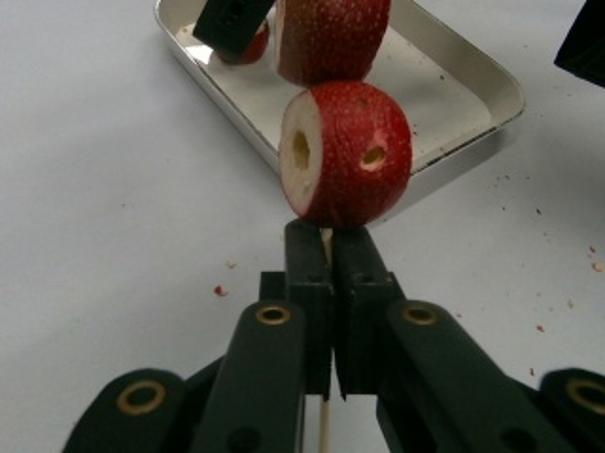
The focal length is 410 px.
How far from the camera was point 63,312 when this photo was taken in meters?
0.12

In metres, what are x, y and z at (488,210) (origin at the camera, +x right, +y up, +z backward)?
(0.082, 0.007, -0.187)

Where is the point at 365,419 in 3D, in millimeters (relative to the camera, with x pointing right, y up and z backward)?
(18, -57, -121)

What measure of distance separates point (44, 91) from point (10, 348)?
112 millimetres

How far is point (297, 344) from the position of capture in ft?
0.20

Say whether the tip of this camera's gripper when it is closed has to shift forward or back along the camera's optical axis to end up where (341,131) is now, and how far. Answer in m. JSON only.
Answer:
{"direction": "back", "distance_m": 0.033}

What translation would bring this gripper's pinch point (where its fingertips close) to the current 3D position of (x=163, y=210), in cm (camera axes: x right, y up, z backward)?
(-5.4, 1.3, -3.4)

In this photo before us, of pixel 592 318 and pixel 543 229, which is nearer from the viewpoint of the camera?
pixel 592 318

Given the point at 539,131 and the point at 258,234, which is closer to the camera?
the point at 258,234

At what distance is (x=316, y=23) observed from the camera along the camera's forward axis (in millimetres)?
87

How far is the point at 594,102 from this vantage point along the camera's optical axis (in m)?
0.26

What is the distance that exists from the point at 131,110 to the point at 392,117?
13.1 cm

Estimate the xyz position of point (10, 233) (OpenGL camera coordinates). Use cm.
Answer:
(-9.7, -0.2, -13.0)

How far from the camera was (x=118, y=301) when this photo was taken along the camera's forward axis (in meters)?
0.13

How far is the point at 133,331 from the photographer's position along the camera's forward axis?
0.399 ft

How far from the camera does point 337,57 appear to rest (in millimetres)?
91

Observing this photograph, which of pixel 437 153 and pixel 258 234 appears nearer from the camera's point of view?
pixel 258 234

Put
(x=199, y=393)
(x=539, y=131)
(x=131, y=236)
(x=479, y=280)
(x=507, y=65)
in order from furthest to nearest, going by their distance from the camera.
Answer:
(x=507, y=65)
(x=539, y=131)
(x=479, y=280)
(x=131, y=236)
(x=199, y=393)

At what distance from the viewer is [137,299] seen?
127mm

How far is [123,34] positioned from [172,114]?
0.06 metres

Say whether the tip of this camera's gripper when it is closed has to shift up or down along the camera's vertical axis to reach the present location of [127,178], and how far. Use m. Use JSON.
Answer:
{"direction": "up", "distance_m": 0.026}

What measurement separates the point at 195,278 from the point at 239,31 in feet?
0.35

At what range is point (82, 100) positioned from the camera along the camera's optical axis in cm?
16.9

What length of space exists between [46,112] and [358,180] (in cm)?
14.5

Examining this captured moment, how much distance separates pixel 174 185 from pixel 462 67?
17.6 cm

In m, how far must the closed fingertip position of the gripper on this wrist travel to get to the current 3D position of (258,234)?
0.04

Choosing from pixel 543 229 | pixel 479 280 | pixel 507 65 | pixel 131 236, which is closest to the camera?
pixel 131 236
